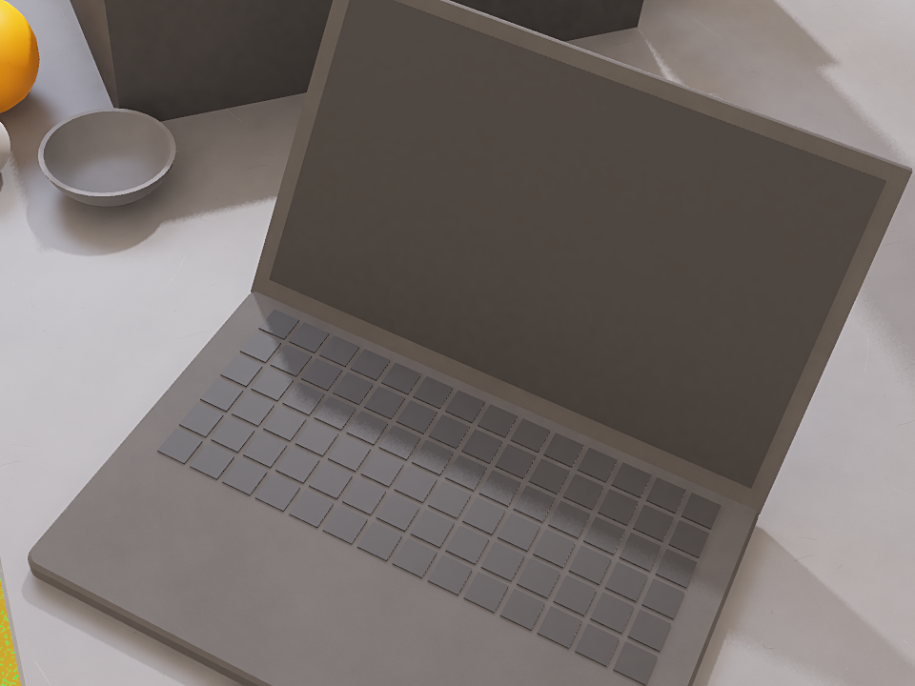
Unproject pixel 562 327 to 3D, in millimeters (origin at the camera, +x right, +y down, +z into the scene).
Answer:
(55, -8, 657)

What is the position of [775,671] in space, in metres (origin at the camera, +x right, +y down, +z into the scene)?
(0.150, 0.155, 0.599)

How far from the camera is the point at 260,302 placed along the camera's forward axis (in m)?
0.706

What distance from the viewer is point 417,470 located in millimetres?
640

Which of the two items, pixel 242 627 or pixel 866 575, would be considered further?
pixel 866 575

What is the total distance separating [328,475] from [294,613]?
3.04 inches

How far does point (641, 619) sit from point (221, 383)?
0.810 ft

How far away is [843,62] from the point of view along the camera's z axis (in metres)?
0.927

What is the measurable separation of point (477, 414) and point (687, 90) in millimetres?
197

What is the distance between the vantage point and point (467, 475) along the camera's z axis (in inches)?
25.23

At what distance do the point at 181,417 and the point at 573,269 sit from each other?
215 millimetres

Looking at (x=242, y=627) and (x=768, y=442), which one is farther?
(x=768, y=442)

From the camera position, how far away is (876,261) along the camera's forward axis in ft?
2.594

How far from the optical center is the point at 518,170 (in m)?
0.647

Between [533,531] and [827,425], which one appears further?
[827,425]

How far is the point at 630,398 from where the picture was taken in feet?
2.142

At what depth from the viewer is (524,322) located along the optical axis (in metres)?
0.663
